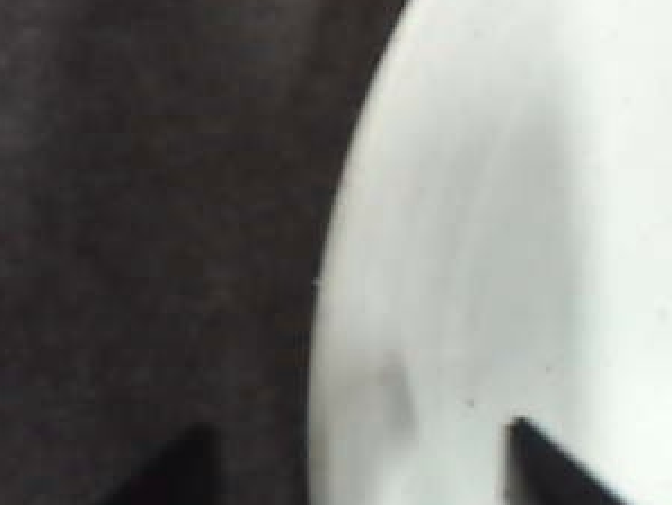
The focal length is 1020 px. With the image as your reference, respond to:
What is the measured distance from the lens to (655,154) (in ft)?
0.47

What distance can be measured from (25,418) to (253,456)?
2.9cm

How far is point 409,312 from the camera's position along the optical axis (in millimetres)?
125

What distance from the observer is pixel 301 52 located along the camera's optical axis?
135 millimetres

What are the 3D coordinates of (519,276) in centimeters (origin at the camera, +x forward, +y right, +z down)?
(13.6, 2.5, 0.3)

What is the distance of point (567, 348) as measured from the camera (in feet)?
0.46

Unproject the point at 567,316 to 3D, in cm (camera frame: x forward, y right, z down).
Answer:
(14.0, 3.2, 0.9)

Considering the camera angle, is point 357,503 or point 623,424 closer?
point 357,503

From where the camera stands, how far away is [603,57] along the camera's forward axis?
0.14 metres

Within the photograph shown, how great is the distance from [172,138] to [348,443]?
0.146 ft

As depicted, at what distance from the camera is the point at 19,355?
0.13 meters

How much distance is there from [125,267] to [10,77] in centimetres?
2.7

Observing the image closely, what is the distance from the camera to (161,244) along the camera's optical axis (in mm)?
132

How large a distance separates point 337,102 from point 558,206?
0.108 ft

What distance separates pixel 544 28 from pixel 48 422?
80mm

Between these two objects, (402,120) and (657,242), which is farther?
(657,242)

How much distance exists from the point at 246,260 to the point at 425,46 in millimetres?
37

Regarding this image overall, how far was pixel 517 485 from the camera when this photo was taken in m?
0.11

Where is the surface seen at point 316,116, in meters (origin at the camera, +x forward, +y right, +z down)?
(0.136, -0.003, -0.018)

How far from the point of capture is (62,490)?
5.14 inches
